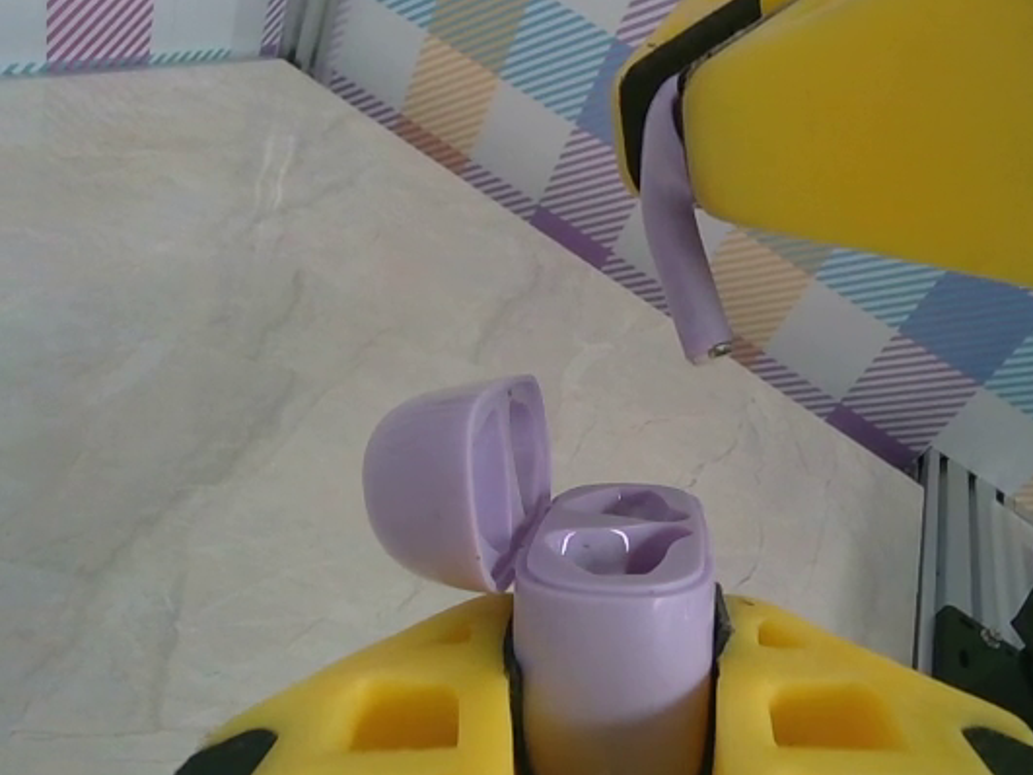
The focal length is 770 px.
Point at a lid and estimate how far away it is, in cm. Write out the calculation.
Location: (456, 462)
Endpoints: (457, 390), (457, 585)
Size in pixels = 585 - 390 = 195 px
Physical size ≈ 2.1 cm
Distance from the camera = focal length · physical size / size in pixels = 770 · 2.1 / 195 = 8.3 cm
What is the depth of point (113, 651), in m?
0.279
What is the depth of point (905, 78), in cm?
6.7
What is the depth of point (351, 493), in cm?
38.0
